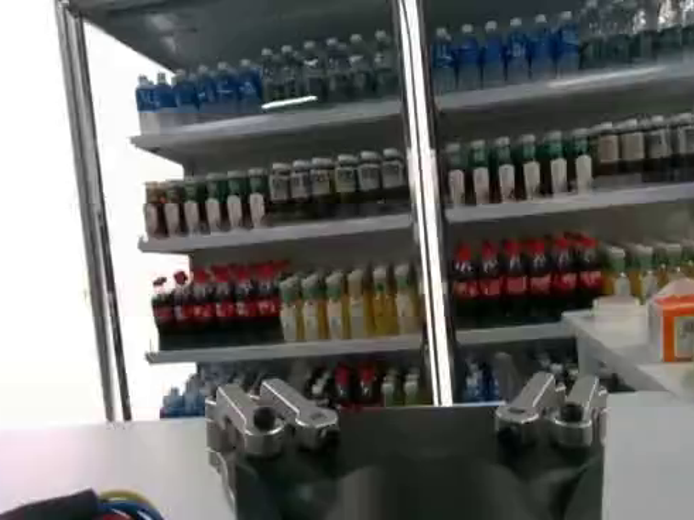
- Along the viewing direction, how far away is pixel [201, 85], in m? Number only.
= 1.550
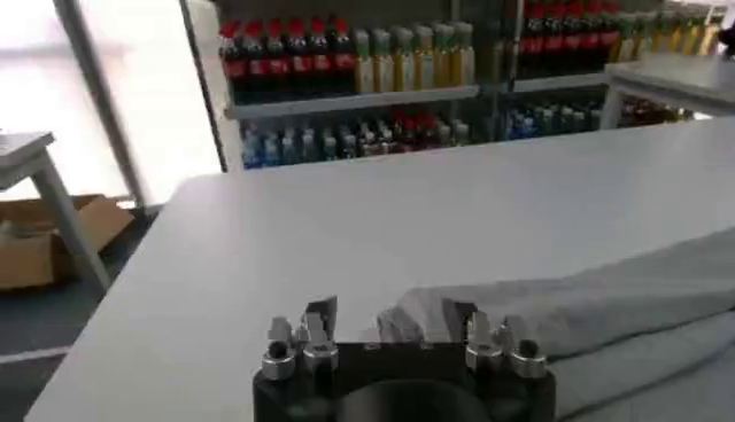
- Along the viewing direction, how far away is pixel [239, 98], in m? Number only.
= 1.261
